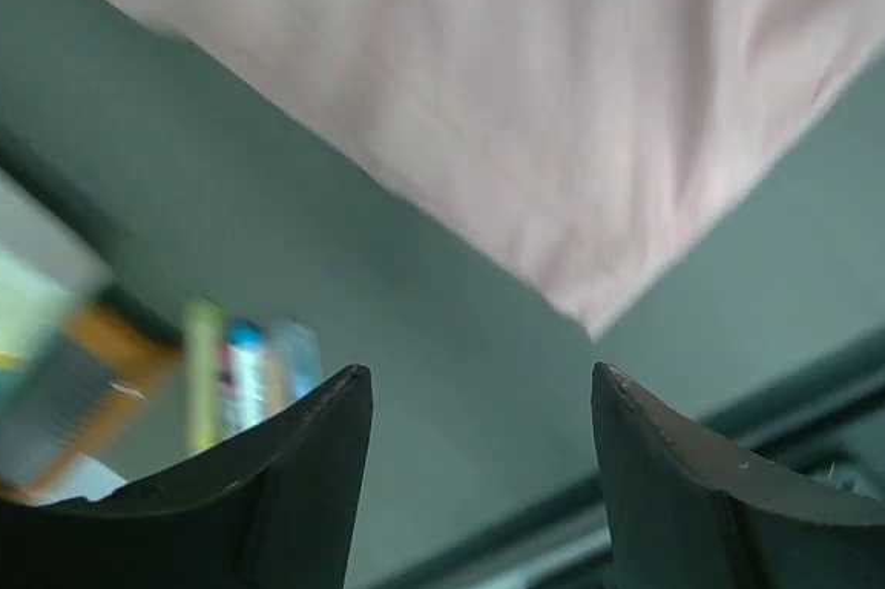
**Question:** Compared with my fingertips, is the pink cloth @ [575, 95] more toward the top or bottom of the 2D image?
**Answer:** top

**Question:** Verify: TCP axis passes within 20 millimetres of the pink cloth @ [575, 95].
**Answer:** no

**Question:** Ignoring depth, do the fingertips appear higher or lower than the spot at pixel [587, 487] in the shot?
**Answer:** higher

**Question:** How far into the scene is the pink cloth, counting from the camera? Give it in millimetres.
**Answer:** around 213 millimetres

